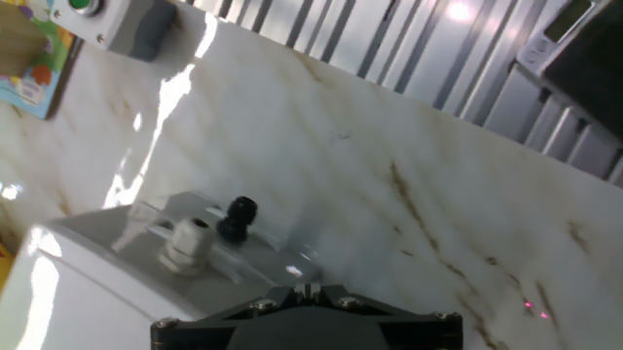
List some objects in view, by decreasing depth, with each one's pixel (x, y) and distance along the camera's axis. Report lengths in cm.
yellow object: [6, 259]; 50.9 cm
colorful book: [33, 92]; 50.3 cm
brown cardboard box: [21, 41]; 46.7 cm
black digital scale: [578, 55]; 37.7 cm

